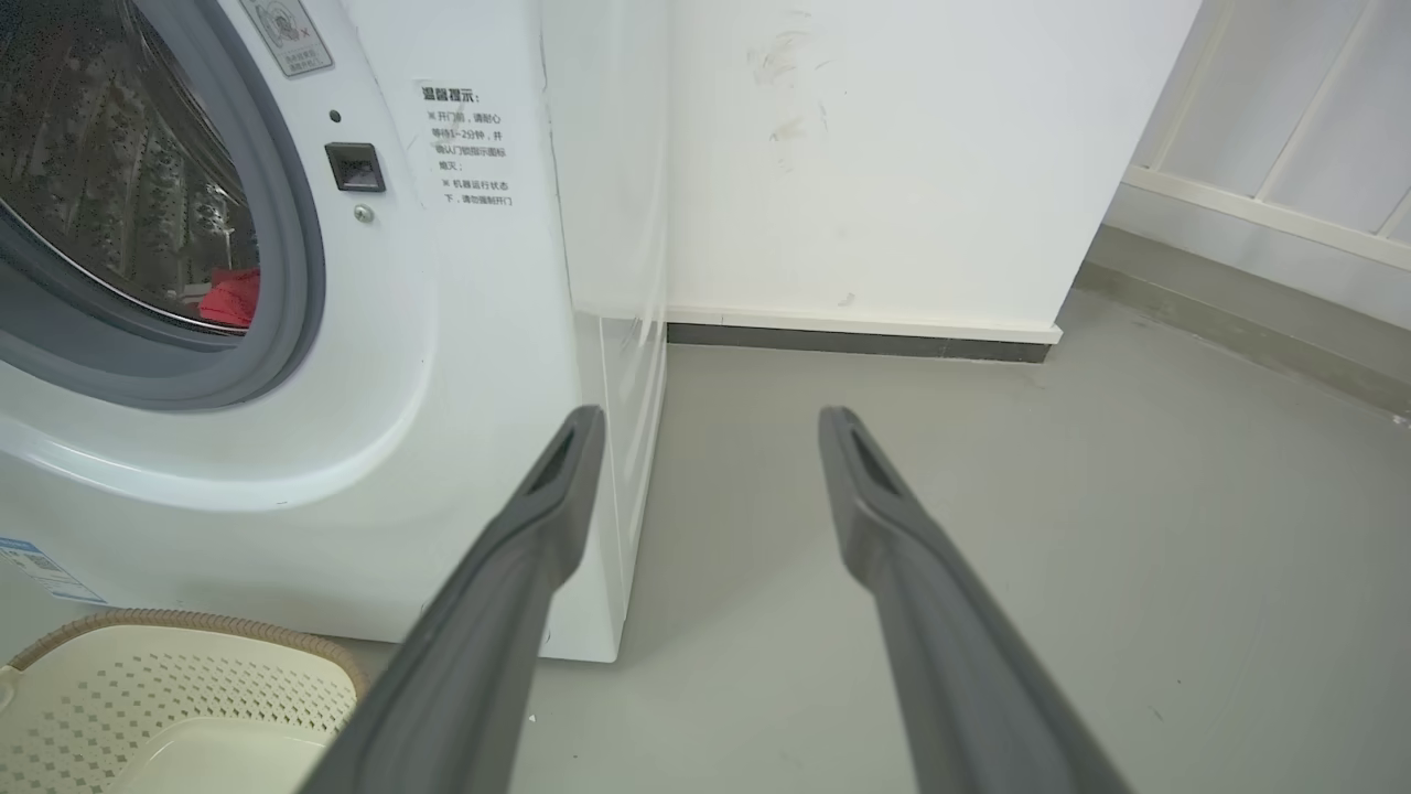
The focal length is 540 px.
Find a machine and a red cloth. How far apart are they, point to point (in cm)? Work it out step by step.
Machine: pixel (335, 189), depth: about 25.7 cm
Red cloth: pixel (227, 304), depth: about 41.1 cm
Gap across the image: about 19.5 cm
Depth gap = 41.1 - 25.7 = 15.4 cm
Total distance = sqrt(gap across the image^2 + depth gap^2) = sqrt(19.5^2 + 15.4^2) = 24.8 cm
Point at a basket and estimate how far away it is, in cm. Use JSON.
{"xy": [159, 701], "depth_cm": 44.4}
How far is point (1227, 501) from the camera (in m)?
0.723
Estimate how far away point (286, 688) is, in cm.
43.5
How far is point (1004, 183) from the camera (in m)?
0.779
